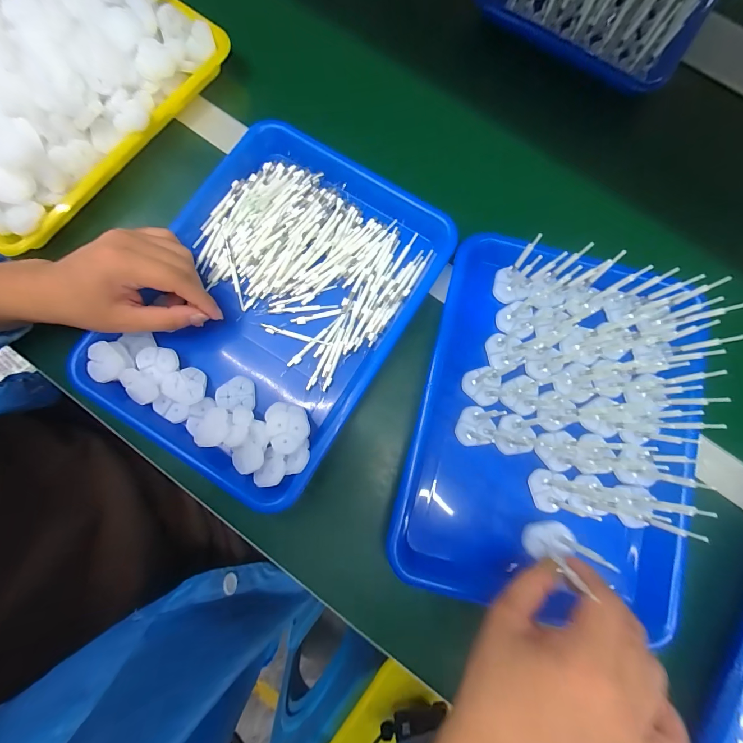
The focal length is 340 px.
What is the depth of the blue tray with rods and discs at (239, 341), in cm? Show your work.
Endpoints: (358, 165), (167, 451)
True span ≈ 34.1 cm
Span in the image = √((358 − 167)² + (451 − 165)²) = 344 px
Depth = focal length × true span / span in the image = 340 × 34.1 / 344 = 33.7 cm
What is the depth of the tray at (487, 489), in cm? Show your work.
Endpoints: (518, 239), (432, 592)
True span ≈ 32.2 cm
Span in the image = √((518 − 432)² + (592 − 239)²) = 363 px
Depth = focal length × true span / span in the image = 340 × 32.2 / 363 = 30.2 cm
